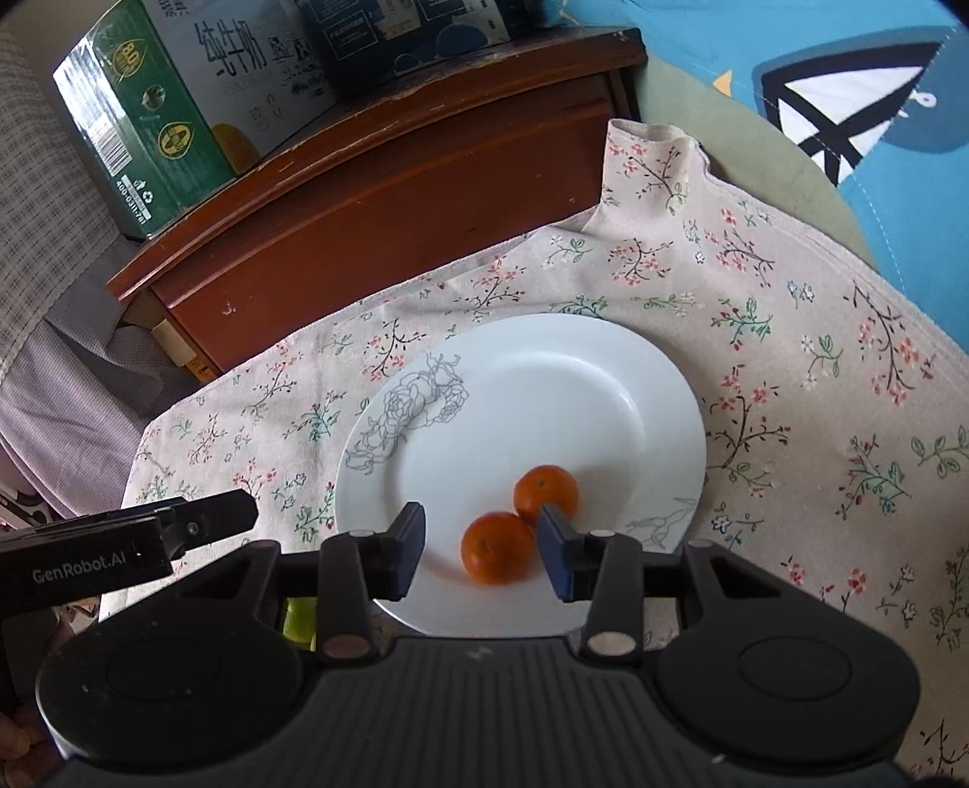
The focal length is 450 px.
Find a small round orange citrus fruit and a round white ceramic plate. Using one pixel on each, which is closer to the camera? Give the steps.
Small round orange citrus fruit: pixel (496, 543), depth ≈ 18.6 cm
Round white ceramic plate: pixel (513, 395), depth ≈ 27.0 cm
Compare the depths: 18.6 < 27.0
Closer: small round orange citrus fruit
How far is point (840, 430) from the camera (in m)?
0.175
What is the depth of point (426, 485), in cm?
25.0
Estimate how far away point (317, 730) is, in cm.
3.9
